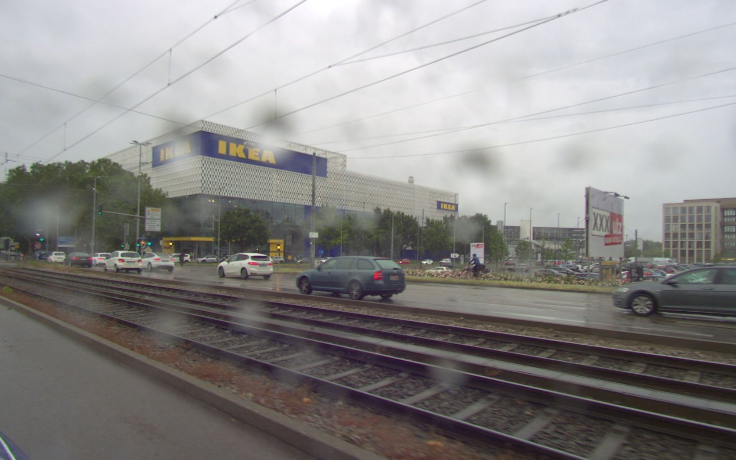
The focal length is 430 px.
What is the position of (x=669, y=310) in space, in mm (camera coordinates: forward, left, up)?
(11736, -7956, -2075)

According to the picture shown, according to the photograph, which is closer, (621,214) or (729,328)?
(729,328)

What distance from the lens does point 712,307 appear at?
36.6ft

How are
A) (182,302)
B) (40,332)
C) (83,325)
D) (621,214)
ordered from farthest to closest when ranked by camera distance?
(621,214)
(182,302)
(83,325)
(40,332)

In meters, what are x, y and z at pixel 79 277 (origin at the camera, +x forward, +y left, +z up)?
(30.96, 21.24, -3.42)

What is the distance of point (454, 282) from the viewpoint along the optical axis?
2839 centimetres

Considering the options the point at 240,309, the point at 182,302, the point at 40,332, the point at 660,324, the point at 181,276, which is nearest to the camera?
the point at 40,332

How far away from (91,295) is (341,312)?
1152cm

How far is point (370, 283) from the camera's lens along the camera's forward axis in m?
13.7

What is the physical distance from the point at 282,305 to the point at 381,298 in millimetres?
3565

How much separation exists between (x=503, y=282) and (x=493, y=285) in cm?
510

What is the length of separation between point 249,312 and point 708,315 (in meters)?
12.4

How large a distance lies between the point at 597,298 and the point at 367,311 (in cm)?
1462

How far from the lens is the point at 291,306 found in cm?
1403

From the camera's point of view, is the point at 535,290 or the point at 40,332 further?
the point at 535,290

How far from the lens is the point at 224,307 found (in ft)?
47.8

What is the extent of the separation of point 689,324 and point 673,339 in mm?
569

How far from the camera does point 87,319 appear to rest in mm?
10773

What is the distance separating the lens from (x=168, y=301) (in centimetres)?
1469

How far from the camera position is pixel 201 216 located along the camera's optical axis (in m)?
46.9

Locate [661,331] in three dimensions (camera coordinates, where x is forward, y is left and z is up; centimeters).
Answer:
(1181, -780, -264)

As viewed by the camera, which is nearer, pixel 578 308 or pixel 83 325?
pixel 83 325

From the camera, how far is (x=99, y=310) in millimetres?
13360
